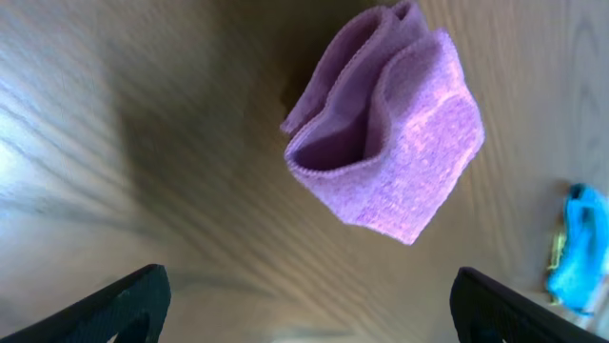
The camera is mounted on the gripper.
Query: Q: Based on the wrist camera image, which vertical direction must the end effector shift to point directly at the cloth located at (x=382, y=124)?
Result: up
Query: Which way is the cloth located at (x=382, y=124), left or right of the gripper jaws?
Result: right
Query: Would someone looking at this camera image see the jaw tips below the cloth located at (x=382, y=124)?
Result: yes
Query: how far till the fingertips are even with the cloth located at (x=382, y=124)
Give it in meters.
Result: 0.076 metres
